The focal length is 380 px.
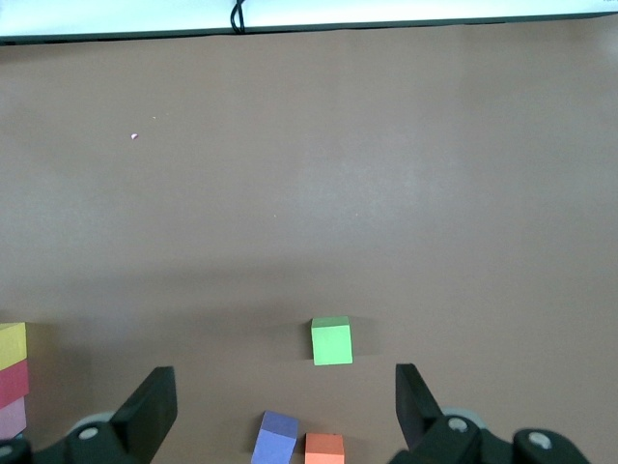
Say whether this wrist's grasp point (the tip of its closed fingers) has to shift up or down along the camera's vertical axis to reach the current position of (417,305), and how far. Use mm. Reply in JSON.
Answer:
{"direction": "down", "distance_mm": 63}

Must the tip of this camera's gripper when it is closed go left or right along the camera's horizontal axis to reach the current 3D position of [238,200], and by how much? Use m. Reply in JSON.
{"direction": "left", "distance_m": 0.112}

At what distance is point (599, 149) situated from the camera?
62.7cm

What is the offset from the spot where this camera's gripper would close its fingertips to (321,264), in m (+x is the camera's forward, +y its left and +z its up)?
(0.467, -0.027, 0.008)

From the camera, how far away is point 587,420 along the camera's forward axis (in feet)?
2.094

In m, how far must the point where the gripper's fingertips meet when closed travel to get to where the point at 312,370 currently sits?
0.502

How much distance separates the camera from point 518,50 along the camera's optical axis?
623 millimetres

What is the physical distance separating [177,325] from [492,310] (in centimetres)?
53.8

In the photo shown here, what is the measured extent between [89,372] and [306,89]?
1.992 feet

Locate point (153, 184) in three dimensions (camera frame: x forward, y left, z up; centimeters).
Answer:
(62.7, 26.6, 8.3)

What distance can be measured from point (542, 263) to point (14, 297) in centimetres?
90.0

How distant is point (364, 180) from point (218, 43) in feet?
1.097

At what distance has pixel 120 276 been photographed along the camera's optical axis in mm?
631

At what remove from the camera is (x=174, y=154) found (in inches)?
24.66

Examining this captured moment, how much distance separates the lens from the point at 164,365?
0.634m

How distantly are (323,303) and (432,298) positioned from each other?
185 millimetres

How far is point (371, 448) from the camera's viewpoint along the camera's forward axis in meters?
0.638

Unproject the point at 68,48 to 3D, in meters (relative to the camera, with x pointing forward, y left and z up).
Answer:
(0.621, 0.408, 0.310)

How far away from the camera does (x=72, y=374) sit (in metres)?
0.634

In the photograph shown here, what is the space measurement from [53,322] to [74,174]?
25.5 cm

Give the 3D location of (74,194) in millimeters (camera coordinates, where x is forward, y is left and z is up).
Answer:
(627, 400, 66)

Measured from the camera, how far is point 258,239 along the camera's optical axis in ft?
2.067
